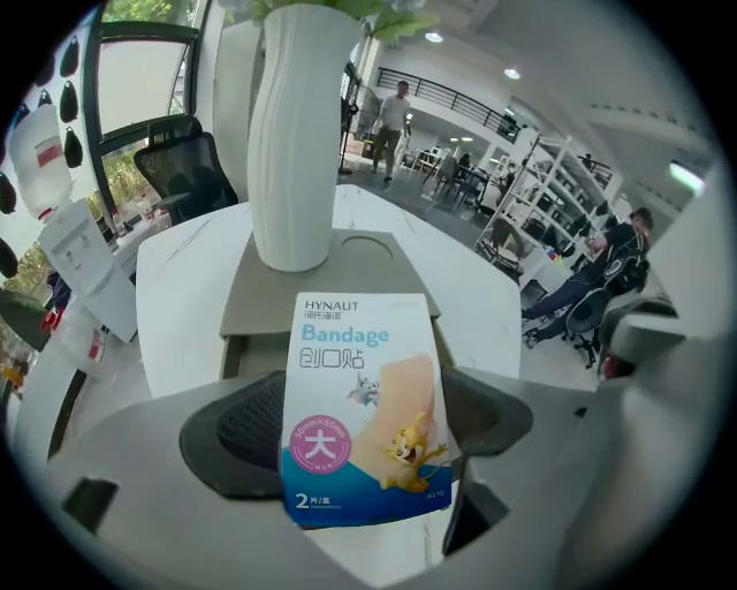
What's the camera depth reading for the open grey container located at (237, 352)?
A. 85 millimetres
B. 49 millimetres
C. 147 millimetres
C
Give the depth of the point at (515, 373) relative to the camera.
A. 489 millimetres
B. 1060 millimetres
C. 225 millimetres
C
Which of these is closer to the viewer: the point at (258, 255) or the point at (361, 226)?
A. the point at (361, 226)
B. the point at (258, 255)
B
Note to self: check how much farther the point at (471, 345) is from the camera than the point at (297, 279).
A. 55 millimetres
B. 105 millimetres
A
